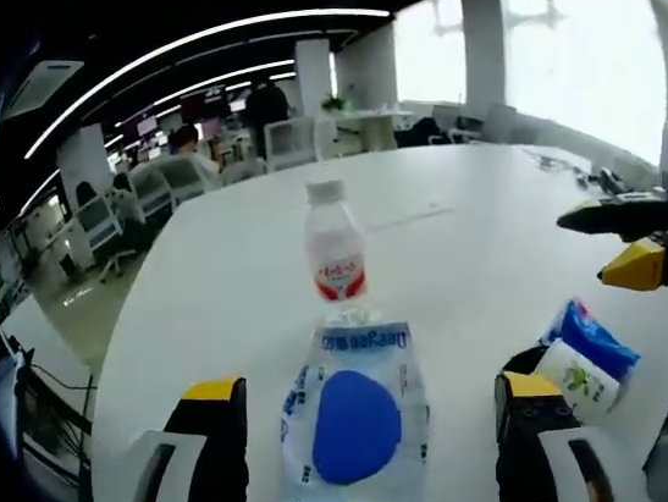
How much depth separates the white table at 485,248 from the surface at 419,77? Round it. 2.78 m
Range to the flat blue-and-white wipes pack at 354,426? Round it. 0.19 m
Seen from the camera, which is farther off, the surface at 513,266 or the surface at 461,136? The surface at 461,136
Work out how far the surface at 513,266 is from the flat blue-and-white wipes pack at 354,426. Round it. 0.33 m
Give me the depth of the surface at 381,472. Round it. 0.15 m
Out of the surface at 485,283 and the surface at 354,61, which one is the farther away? The surface at 354,61
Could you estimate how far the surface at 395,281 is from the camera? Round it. 0.35 m
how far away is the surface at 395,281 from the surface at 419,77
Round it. 4.08 m
